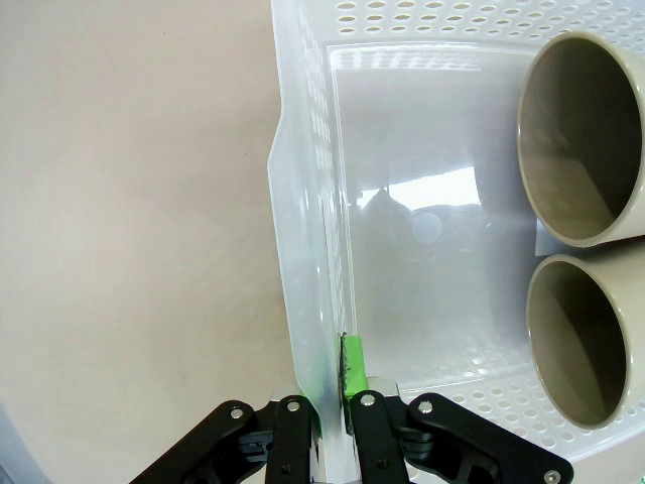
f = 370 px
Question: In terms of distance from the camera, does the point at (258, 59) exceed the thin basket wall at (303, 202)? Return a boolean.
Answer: True

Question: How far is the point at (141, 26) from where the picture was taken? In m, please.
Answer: Around 0.162 meters

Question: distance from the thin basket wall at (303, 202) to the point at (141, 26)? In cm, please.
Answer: Around 16.0 centimeters

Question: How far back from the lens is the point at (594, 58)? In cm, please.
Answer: Around 11.0 centimeters

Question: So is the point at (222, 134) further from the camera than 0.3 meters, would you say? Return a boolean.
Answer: False

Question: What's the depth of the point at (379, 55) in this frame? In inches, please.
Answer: Around 6.5 inches

